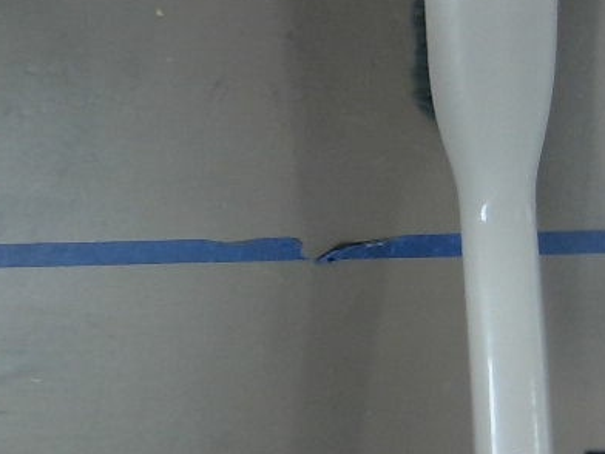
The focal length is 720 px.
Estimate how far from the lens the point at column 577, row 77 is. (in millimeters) 264 mm.
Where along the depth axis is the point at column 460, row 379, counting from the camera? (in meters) 0.306 m.
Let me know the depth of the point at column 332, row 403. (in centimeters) 30.9 cm.
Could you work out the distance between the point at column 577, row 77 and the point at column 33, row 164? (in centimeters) 20.7 cm.
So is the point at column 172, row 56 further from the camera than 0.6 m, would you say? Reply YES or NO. NO.
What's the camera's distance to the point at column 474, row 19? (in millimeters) 208 mm.
